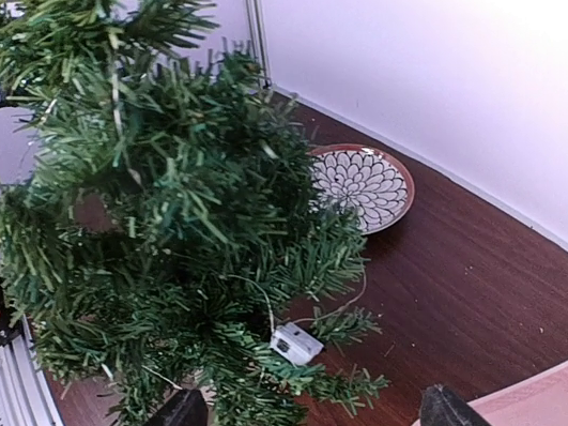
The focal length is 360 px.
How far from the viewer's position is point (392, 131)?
0.691 metres

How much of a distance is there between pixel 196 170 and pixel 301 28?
0.718m

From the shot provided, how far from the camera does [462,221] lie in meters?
0.520

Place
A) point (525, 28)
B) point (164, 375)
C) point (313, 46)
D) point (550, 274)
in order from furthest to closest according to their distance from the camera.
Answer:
point (313, 46) > point (550, 274) > point (525, 28) > point (164, 375)

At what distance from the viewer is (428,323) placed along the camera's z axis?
1.356 ft

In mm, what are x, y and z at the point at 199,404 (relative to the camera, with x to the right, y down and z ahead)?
(-26, 56, 96)

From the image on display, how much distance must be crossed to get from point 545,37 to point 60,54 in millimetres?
527

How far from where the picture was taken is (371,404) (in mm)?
351

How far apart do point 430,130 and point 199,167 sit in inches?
23.13

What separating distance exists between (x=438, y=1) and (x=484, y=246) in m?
0.383

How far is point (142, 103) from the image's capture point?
111mm

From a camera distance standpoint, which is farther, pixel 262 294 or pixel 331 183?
pixel 331 183

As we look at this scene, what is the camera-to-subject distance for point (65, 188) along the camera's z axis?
4.36 inches

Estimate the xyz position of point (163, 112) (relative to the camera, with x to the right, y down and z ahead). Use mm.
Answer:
(-43, -35, 119)

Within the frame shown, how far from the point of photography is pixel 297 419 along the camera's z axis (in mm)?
186

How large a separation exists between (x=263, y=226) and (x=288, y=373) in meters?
0.086

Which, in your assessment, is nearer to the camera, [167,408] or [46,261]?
[167,408]

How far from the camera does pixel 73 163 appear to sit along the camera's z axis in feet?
0.353

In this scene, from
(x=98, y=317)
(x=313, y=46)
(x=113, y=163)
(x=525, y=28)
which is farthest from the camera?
(x=313, y=46)

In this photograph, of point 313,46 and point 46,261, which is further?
point 313,46

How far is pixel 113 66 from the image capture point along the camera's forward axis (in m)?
0.102

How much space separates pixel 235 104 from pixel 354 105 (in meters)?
0.641

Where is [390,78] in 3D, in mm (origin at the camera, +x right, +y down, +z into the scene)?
(195, -250, 621)
